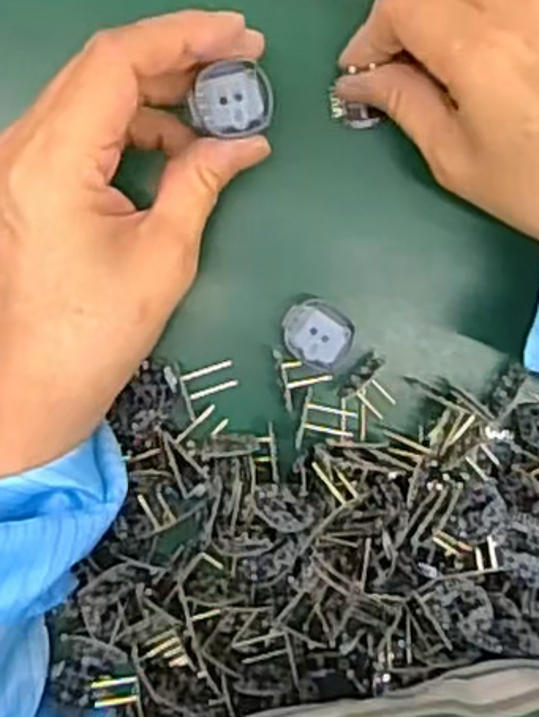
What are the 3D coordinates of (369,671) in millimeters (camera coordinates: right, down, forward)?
(40, 127, 396)

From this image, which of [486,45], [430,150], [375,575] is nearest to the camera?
[486,45]

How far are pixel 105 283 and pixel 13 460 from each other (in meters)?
0.07

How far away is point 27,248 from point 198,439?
0.12 metres

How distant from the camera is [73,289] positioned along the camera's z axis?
0.29 metres

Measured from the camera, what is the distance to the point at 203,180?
1.062 feet

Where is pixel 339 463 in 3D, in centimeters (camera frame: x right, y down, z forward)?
(2.7, 4.0, 37.3)

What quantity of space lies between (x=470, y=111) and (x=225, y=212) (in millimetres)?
114

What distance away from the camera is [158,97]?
326mm

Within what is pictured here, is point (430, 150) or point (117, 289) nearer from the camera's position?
point (117, 289)

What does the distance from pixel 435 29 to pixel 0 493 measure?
20.5cm

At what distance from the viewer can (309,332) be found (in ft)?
1.23

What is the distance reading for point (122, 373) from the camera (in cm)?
31.2

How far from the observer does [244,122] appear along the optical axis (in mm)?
328

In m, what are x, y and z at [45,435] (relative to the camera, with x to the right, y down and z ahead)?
(-0.070, 0.024, 0.311)

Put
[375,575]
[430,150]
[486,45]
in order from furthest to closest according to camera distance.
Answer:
[375,575] → [430,150] → [486,45]

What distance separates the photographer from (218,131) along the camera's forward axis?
32.6 cm

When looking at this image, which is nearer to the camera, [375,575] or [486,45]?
[486,45]

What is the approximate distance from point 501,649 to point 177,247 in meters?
0.21

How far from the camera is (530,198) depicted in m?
0.32

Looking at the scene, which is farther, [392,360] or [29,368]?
[392,360]

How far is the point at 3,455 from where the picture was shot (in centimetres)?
31.3

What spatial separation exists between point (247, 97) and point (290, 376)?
0.11m
